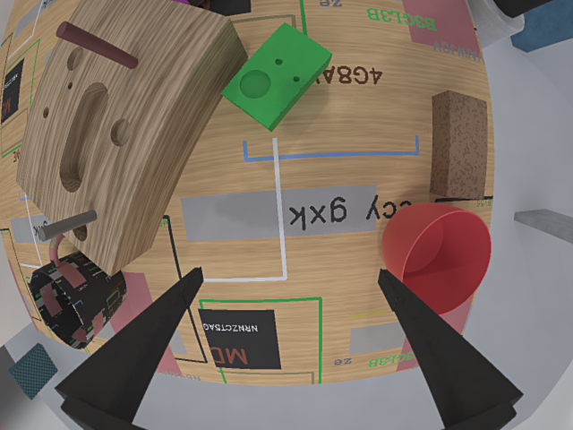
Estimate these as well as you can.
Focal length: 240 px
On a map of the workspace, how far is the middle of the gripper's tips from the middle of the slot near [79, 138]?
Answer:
18.3cm.
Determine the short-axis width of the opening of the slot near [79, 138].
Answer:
3.5cm.
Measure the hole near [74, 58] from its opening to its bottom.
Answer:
0.8cm.
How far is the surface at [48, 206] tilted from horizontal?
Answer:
0°.
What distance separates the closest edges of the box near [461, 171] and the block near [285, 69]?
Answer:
10.5cm.
